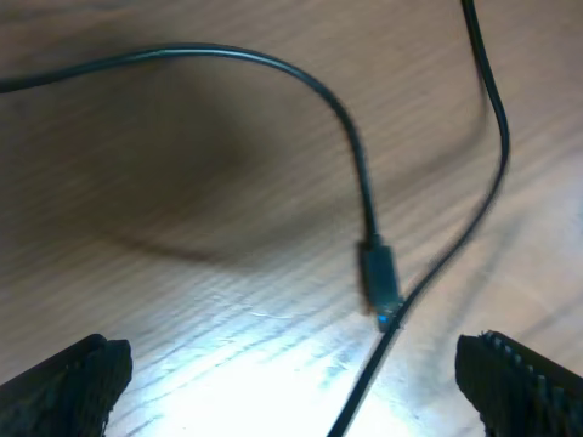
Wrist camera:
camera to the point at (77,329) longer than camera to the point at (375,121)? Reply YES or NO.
NO
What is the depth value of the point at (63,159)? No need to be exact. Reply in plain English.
Around 16 centimeters.
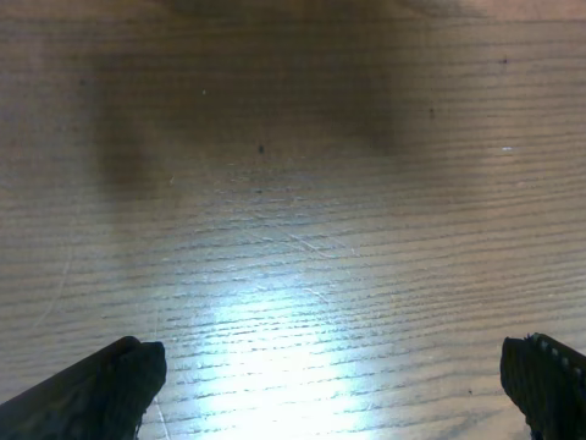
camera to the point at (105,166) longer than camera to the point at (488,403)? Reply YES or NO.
NO
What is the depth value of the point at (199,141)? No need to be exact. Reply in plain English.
Around 14 centimeters.
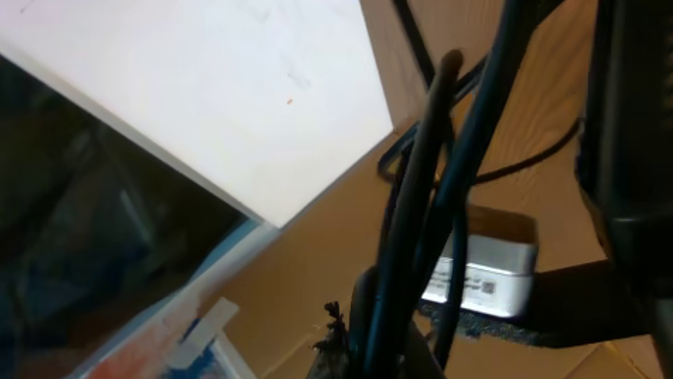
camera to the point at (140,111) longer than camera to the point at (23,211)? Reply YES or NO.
NO
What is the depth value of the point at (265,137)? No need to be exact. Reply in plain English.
Around 78 centimeters.
